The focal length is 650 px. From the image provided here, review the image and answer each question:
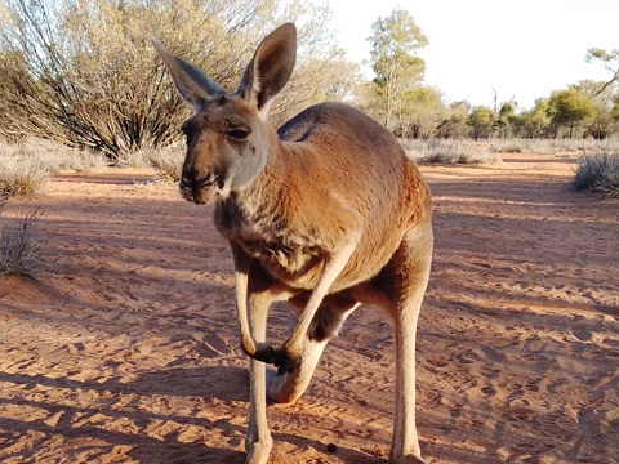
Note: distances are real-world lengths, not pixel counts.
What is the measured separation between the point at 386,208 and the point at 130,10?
62.8ft

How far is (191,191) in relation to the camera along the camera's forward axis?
2.42 metres

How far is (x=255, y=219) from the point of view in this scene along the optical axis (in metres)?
2.63

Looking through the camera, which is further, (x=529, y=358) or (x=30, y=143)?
(x=30, y=143)

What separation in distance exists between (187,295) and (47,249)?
8.11 feet

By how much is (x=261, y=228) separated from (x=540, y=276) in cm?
590

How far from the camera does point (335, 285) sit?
3105mm

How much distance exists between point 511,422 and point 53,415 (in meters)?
2.73

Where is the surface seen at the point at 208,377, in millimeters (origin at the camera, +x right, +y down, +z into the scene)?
(-711, 1018, 4504)

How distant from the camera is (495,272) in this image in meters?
7.92

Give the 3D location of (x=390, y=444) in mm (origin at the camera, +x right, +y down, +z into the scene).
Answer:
(447, 1180, 3624)

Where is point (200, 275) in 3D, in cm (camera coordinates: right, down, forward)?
(-128, 51, 755)

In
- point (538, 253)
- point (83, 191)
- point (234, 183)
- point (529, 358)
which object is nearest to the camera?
point (234, 183)

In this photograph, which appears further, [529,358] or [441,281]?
[441,281]

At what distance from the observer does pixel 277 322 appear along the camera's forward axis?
5.99 m

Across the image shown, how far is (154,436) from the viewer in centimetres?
358

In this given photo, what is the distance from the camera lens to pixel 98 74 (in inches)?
812

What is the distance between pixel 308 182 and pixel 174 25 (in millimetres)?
18791

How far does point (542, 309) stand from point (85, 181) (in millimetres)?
13367

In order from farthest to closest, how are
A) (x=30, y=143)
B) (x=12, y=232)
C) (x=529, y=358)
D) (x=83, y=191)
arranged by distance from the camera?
1. (x=30, y=143)
2. (x=83, y=191)
3. (x=12, y=232)
4. (x=529, y=358)

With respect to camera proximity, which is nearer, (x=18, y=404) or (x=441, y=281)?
(x=18, y=404)

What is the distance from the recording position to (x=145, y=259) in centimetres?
813

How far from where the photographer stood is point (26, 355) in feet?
15.7
